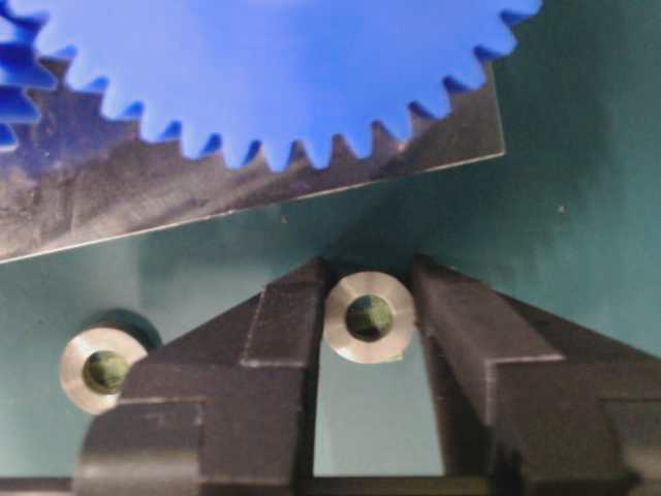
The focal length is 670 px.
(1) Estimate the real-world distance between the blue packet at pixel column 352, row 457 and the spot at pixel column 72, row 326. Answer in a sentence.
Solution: I don't see a blue packet.
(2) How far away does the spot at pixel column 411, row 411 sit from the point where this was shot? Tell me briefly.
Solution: Looks like 177 millimetres.
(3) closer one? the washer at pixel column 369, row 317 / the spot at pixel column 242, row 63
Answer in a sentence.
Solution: That would be the spot at pixel column 242, row 63.
